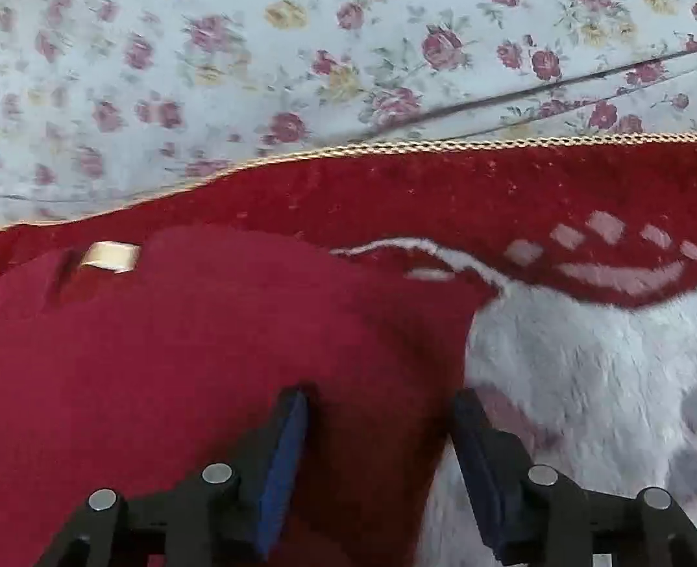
In this image, pixel (229, 161) is behind pixel (634, 433) by roughly 16.3 centimeters.
In this image, pixel (143, 161) is behind pixel (628, 126) by roughly 6.8 centimeters.
In this image, pixel (608, 398) is behind pixel (512, 520) by roughly 6.5 centimeters.
Pixel (403, 330) is at a depth of 13.9 centimeters.
From pixel (608, 398) to pixel (229, 161) it is 27.8 centimeters.
The distance separating pixel (512, 520) and pixel (628, 126) is roughly 27.5 centimeters.
